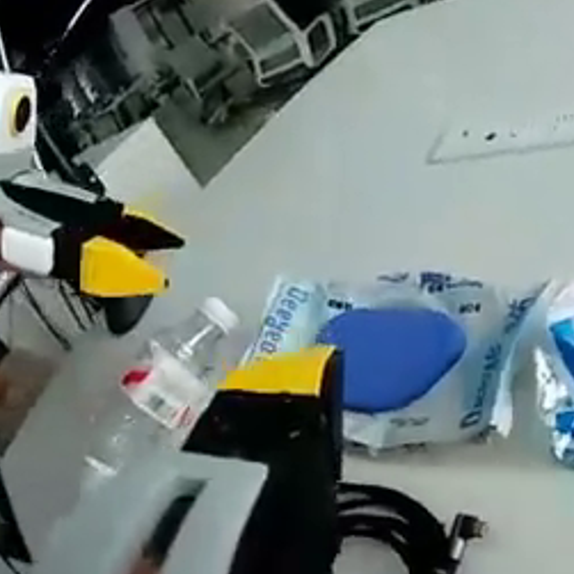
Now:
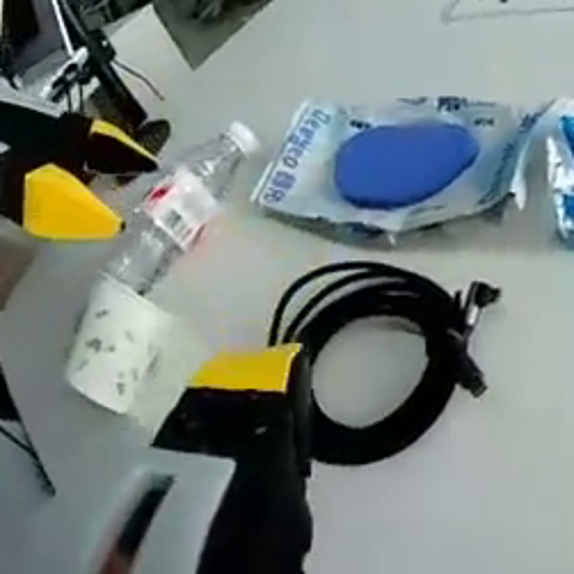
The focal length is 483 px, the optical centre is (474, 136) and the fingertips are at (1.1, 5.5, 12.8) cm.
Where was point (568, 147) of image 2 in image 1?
[558, 357]
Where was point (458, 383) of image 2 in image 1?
out of view
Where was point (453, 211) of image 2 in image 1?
[436, 431]
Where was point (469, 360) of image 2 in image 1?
out of view
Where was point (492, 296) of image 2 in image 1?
[479, 528]
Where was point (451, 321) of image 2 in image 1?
[436, 555]
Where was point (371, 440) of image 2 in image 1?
out of view
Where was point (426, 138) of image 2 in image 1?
[407, 327]
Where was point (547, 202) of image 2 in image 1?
[538, 420]
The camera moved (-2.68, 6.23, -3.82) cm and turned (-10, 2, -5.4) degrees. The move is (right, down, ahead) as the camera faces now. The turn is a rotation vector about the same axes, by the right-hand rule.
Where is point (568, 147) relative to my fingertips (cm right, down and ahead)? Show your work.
In image 1: (558, 357)
Lens distortion: too large to triangulate
Depth by eye: about 25.9 cm
Right of the camera = (x - centre x) * depth / focal length = (568 - 474) * 25.9 / 483 = 5.0 cm
Down from the camera = (y - centre y) * depth / focal length = (147 - 136) * 25.9 / 483 = 0.6 cm
From the fingertips = (right, down, depth) - fingertips = (5.0, 0.6, 25.9) - (1.1, 5.5, 12.8) = (3.9, -4.9, 13.1) cm
Between the fingers? no
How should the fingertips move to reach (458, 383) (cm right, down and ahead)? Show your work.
In image 1: out of view, so can't triangulate
Depth by eye: about 20.1 cm
Right of the camera: about -0.8 cm
Down from the camera: about 11.4 cm
From the fingertips = (right, down, depth) - fingertips = (-0.8, 11.4, 20.1) - (1.1, 5.5, 12.8) = (-1.9, 5.9, 7.3) cm
Between the fingers? no
